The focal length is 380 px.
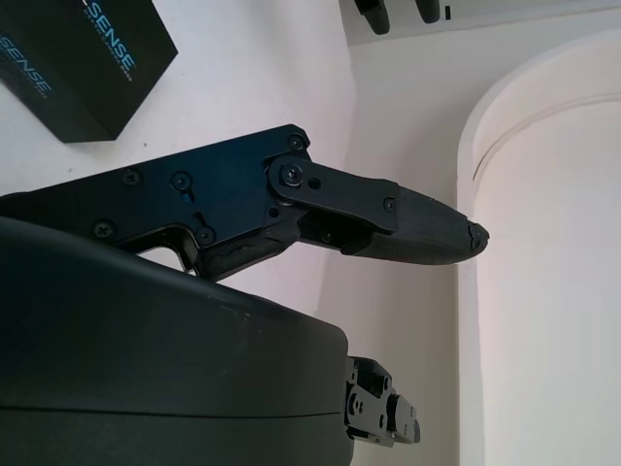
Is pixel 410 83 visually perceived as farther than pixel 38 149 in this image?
Yes

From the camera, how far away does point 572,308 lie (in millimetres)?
744

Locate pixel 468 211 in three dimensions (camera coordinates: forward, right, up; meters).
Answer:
(0.774, 0.304, 0.047)

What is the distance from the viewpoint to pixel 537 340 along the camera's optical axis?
73.0 centimetres

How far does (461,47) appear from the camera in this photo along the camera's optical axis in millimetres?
1279

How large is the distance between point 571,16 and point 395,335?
3.849ft

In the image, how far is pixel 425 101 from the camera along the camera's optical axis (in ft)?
3.891

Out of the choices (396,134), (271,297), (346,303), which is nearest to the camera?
(271,297)

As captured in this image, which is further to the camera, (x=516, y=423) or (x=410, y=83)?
(x=410, y=83)

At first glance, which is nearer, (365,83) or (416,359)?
(416,359)

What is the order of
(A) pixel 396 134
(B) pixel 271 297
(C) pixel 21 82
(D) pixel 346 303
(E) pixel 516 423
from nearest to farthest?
(C) pixel 21 82, (B) pixel 271 297, (E) pixel 516 423, (D) pixel 346 303, (A) pixel 396 134

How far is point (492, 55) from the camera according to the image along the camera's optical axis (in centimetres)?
121.1

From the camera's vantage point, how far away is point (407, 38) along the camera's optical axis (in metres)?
1.402

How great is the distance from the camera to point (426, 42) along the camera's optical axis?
4.418 feet

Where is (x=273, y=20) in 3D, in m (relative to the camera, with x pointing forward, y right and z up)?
(0.489, -0.058, 0.275)

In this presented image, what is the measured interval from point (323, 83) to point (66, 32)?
22.02 inches

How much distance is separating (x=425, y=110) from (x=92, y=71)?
1106 mm

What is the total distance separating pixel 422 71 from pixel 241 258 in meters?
1.352

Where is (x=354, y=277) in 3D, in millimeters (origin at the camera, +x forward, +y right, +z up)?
(915, 86, -103)

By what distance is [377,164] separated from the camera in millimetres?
1102

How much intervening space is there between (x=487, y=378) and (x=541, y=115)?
0.700 m

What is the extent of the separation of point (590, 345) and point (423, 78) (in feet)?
3.007

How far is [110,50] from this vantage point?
0.679 feet
